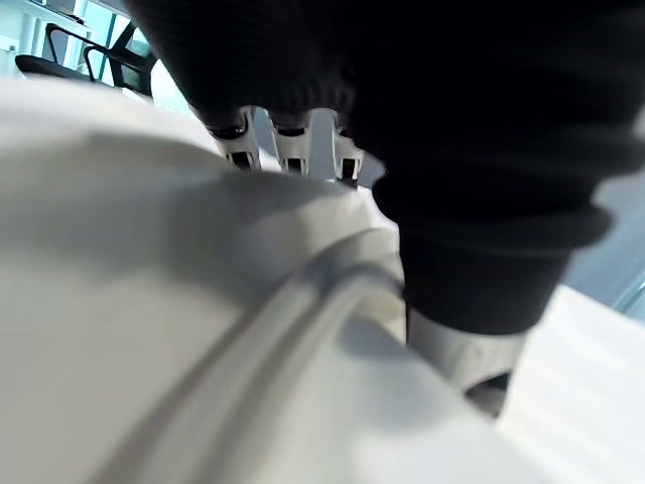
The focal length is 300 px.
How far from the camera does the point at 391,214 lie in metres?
0.066

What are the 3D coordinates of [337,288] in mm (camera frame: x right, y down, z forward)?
(2, 12, 99)

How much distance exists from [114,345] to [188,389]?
2.3 centimetres

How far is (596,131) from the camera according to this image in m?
0.048

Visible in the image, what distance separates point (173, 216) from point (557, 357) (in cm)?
18.5

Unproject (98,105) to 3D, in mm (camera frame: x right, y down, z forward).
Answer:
(-107, -68, 140)

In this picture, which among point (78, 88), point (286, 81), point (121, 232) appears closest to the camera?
point (286, 81)

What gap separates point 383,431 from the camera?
0.072 m

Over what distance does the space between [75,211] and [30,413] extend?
58 millimetres

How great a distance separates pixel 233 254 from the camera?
0.106m

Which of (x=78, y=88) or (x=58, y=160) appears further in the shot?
(x=78, y=88)

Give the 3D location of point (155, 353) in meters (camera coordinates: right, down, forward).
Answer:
(-0.046, 0.027, 0.081)

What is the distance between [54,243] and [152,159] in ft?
0.148

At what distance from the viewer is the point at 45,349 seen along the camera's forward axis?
0.075 meters

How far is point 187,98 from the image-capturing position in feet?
0.314

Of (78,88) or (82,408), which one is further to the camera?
(78,88)

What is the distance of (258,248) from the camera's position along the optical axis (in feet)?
0.362

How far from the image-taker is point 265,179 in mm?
131

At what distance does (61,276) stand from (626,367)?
253 mm

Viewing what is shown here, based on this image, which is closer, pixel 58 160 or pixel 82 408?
pixel 82 408

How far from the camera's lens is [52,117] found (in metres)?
0.123

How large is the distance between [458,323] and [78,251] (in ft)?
0.351

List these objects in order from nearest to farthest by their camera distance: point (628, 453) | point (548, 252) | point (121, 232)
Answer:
point (548, 252) < point (121, 232) < point (628, 453)
